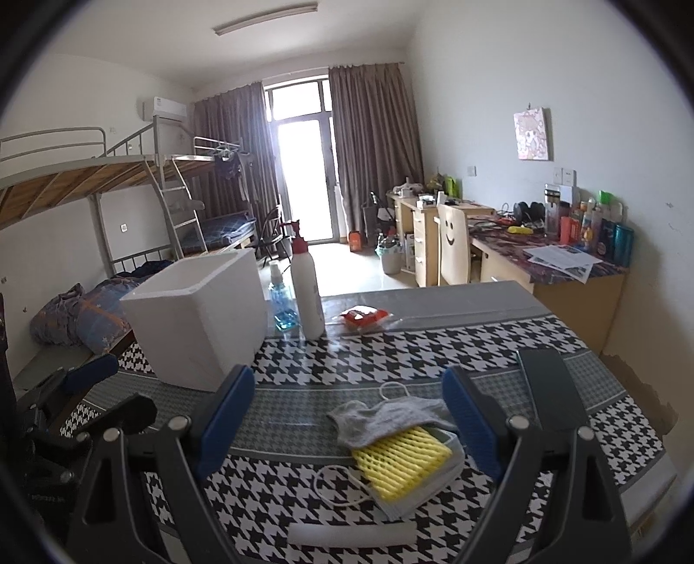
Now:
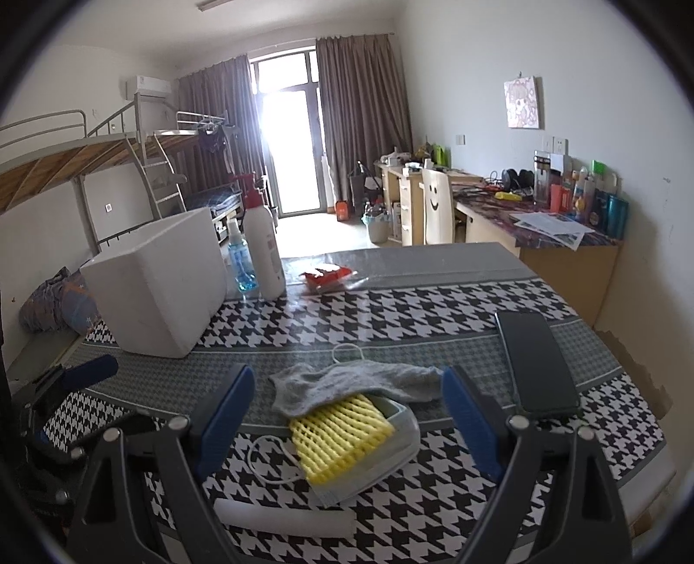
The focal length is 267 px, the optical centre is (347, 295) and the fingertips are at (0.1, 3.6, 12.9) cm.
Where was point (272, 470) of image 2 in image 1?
[338, 495]
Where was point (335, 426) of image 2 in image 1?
[399, 453]
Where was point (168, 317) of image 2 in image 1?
[221, 357]
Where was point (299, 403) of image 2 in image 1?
[360, 436]
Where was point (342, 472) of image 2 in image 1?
[410, 490]
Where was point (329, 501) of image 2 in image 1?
[394, 515]
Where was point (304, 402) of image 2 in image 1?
[365, 435]
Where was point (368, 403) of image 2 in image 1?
[425, 433]
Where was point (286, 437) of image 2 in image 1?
[349, 465]
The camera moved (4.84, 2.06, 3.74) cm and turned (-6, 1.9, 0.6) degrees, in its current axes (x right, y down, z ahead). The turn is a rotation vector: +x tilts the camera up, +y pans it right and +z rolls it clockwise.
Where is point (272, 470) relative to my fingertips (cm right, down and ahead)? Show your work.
Match in image 1: (338, 495)
Lens distortion: too large to triangulate
Depth by eye ≈ 17.9 cm
Right of the camera ≈ -6.2 cm
Down from the camera ≈ 14.4 cm
From the fingertips = (right, down, depth) − fingertips = (-6.2, 14.4, 17.9) − (0.1, 3.6, 12.9) = (-6.3, 10.8, 5.0) cm
Between the fingers? no
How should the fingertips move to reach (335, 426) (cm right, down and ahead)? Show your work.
Match in image 1: (399, 453)
Lens distortion: too large to triangulate
Depth by eye ≈ 17.3 cm
Right of the camera ≈ -0.9 cm
Down from the camera ≈ 9.3 cm
From the fingertips = (right, down, depth) − fingertips = (-0.9, 9.3, 17.3) − (0.1, 3.6, 12.9) = (-1.0, 5.7, 4.4) cm
Between the fingers? no
